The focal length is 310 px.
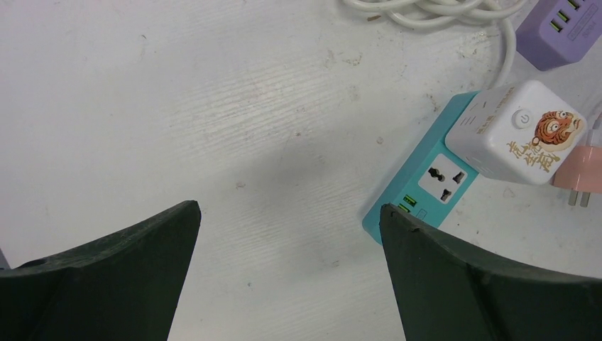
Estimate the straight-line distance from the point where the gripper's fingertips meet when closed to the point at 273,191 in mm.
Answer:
141

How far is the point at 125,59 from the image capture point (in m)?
0.266

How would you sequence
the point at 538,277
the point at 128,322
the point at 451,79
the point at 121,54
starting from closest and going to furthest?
the point at 538,277, the point at 128,322, the point at 121,54, the point at 451,79

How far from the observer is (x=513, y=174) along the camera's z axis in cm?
21.3

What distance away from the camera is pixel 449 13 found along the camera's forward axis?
0.825 feet

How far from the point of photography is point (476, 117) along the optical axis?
0.223 m

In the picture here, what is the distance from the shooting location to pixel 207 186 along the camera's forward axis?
11.23 inches

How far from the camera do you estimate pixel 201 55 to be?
0.886ft

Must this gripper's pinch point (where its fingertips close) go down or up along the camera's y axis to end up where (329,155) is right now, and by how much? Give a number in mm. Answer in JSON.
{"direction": "up", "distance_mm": 35}

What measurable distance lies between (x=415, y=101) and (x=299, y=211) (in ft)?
0.492

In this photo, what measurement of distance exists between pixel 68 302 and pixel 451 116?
283 mm

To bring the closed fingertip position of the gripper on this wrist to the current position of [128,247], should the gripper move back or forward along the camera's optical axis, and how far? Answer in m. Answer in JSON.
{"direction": "back", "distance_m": 0.060}

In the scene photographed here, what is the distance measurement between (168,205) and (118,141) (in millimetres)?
73

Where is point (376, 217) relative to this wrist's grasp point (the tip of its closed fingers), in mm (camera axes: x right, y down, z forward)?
(74, 22, 127)

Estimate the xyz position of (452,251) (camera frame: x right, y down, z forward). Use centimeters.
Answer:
(4.3, 2.2, 8.6)

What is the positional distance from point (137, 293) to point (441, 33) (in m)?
0.308

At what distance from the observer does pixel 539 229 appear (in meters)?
0.311

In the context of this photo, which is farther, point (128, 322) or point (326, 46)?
point (326, 46)

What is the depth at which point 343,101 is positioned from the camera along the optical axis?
28.3cm

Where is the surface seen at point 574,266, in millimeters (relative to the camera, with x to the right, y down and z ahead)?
(289, 96, 319)

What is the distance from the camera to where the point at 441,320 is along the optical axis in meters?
0.084

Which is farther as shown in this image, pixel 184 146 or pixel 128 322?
pixel 184 146

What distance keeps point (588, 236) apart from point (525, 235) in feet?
0.223

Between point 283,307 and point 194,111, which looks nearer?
point 194,111

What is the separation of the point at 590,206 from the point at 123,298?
414 mm

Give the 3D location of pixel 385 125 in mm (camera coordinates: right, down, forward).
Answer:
(80, -46, 288)

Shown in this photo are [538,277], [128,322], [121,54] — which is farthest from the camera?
[121,54]
